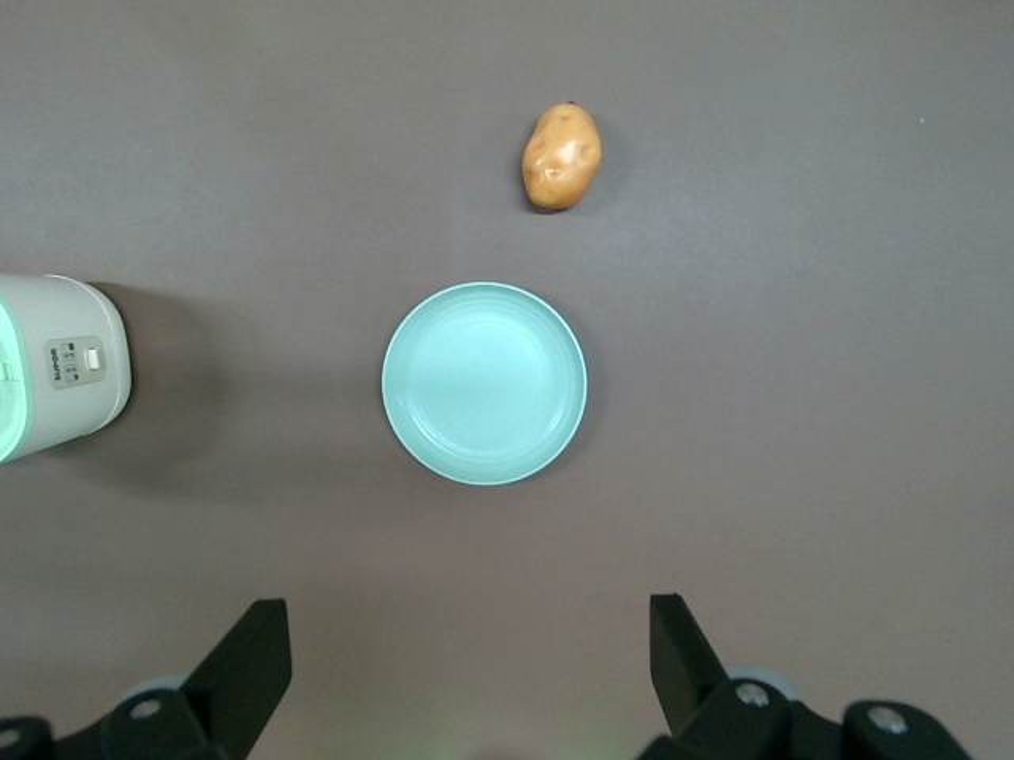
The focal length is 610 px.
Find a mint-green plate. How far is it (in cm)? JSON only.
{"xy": [484, 382], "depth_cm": 60.3}
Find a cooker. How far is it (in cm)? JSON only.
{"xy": [56, 388], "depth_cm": 51.1}
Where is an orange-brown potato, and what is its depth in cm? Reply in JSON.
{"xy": [561, 154], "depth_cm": 53.0}
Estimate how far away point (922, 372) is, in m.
0.594
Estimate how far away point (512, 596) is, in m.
0.643
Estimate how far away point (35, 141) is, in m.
0.594
